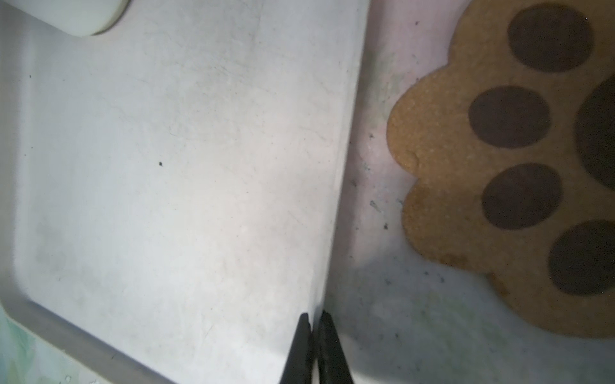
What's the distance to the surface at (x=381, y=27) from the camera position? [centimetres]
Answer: 9.3 centimetres
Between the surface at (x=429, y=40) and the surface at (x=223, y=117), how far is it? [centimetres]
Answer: 10.1 centimetres
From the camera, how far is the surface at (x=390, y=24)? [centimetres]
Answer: 9.2 centimetres
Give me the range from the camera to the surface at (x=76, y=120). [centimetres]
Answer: 15.3 centimetres
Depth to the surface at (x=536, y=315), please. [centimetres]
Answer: 7.6 centimetres
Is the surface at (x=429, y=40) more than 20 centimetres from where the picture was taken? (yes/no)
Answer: no
